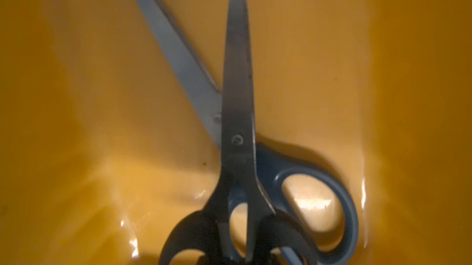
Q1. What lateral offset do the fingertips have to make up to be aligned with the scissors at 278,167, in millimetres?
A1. Right by 19 millimetres

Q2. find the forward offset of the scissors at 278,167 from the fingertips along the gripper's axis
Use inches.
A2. About 1.4 inches

